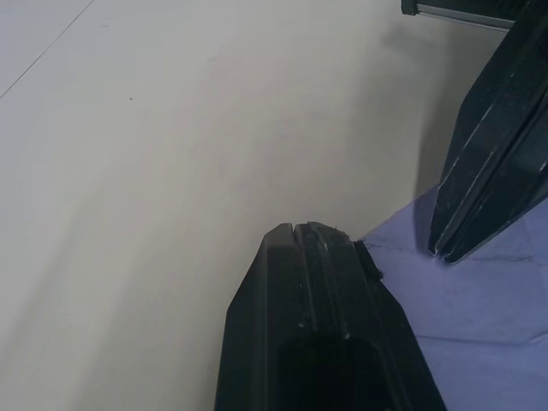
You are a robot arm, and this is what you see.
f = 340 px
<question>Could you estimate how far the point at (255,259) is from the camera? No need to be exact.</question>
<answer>8 centimetres</answer>
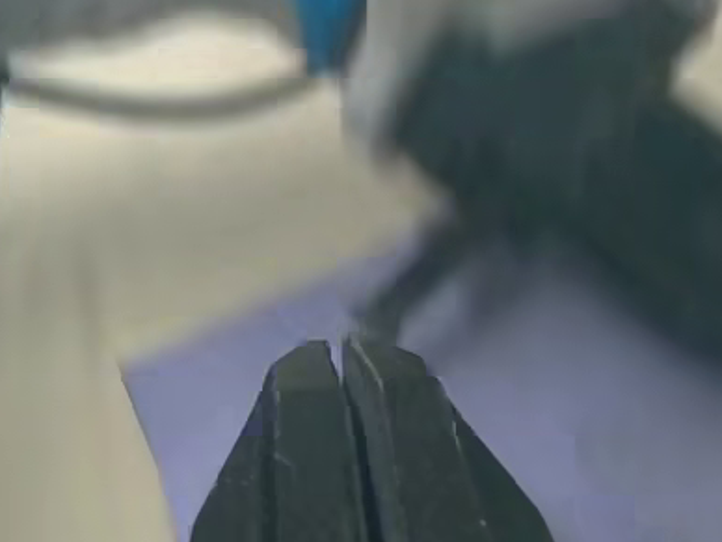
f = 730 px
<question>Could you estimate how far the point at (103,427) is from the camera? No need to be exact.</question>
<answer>19 centimetres</answer>
